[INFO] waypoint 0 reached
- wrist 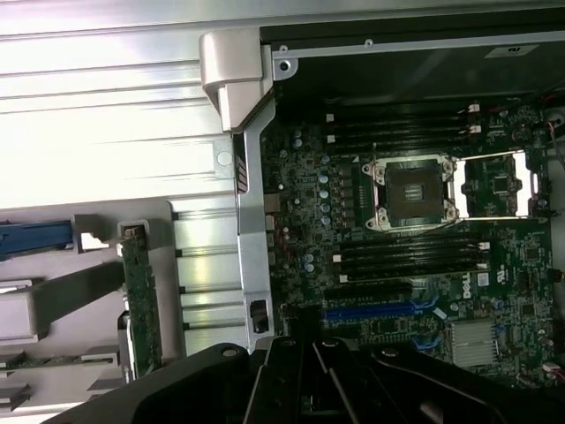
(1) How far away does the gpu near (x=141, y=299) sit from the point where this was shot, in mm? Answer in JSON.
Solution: {"result_mm": 311}
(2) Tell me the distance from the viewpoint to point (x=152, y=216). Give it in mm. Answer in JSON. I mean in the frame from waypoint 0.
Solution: {"result_mm": 365}
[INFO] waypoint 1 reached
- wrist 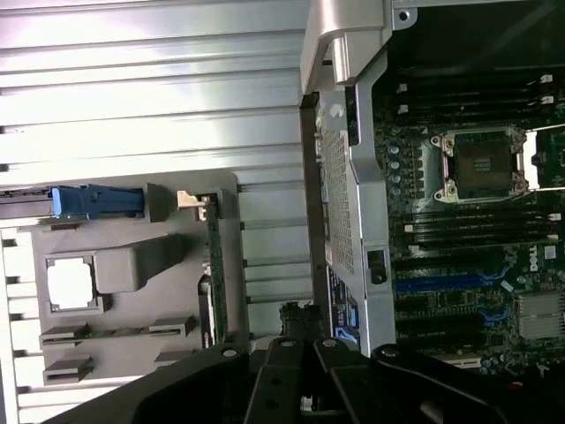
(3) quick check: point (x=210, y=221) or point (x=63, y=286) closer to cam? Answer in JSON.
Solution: {"result": "point (x=210, y=221)"}
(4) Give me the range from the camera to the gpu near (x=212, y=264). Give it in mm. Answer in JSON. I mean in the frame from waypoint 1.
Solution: {"result_mm": 289}
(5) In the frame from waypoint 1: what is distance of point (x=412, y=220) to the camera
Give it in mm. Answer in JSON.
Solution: {"result_mm": 350}
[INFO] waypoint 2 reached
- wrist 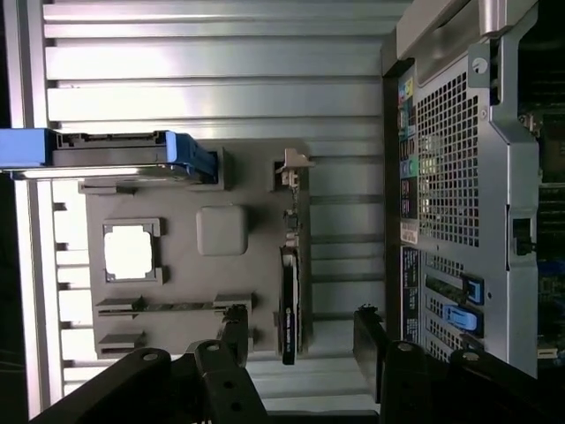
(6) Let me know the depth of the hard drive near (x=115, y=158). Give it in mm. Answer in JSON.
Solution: {"result_mm": 189}
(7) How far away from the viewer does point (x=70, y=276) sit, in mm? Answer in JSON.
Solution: {"result_mm": 348}
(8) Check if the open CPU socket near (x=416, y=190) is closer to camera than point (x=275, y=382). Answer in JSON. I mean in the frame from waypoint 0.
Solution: {"result": false}
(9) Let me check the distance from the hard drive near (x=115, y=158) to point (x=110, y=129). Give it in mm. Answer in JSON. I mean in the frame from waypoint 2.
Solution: {"result_mm": 181}
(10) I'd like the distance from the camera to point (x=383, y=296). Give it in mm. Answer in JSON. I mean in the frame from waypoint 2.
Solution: {"result_mm": 353}
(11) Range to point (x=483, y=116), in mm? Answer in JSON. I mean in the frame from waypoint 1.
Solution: {"result_mm": 348}
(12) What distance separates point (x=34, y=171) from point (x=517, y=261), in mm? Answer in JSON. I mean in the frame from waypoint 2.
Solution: {"result_mm": 268}
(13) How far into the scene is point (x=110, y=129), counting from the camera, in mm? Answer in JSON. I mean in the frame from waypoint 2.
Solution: {"result_mm": 343}
